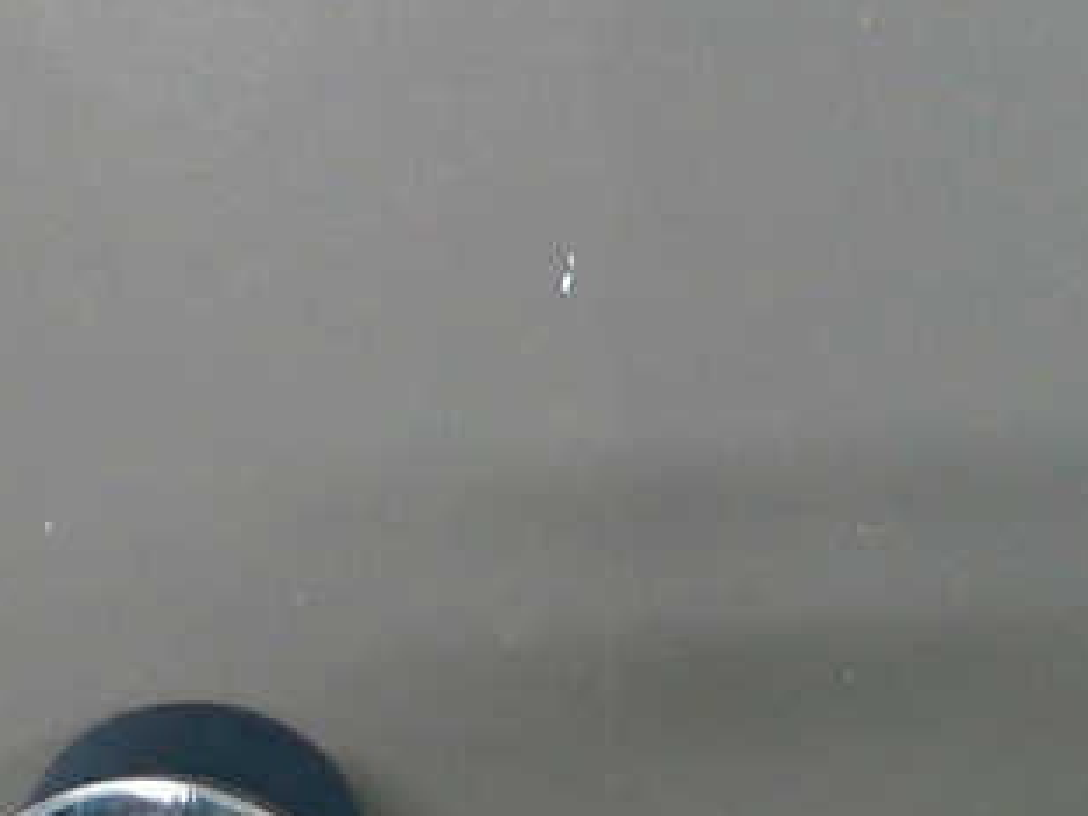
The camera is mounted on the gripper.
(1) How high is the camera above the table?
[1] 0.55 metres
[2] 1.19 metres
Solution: [1] 0.55 metres
